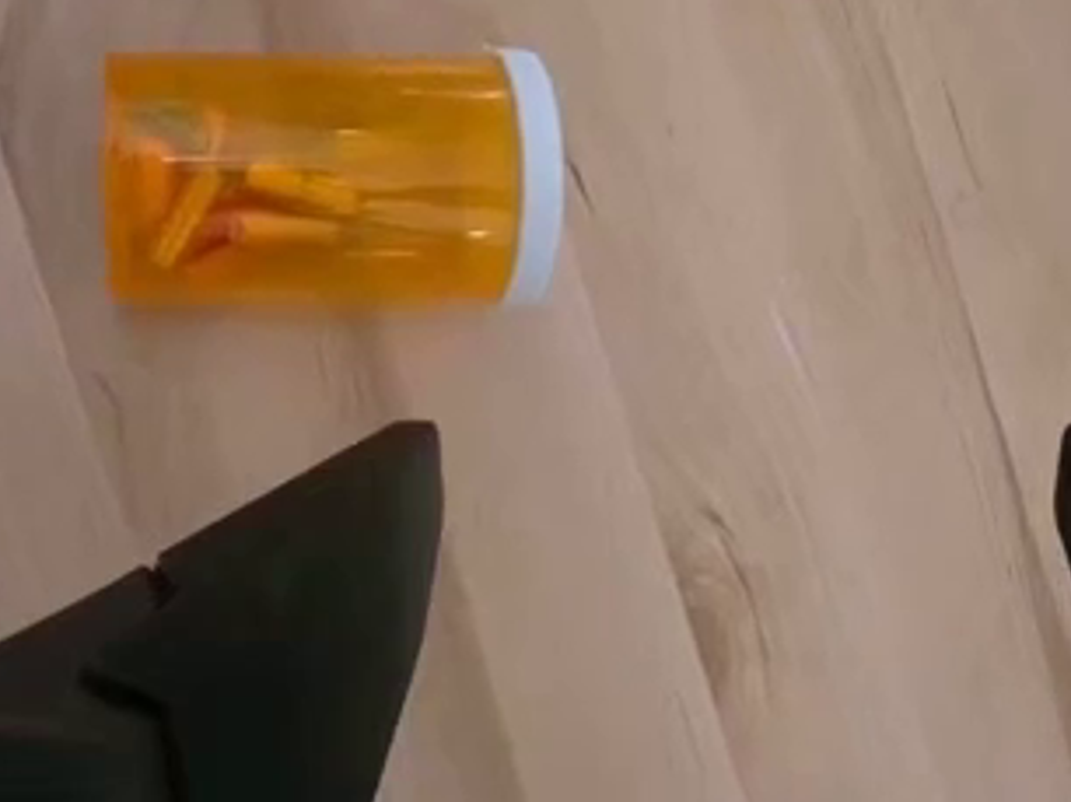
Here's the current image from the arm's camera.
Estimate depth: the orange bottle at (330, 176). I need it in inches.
7.1 in
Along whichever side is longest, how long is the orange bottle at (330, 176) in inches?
2.8 in
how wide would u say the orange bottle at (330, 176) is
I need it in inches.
1.6 in
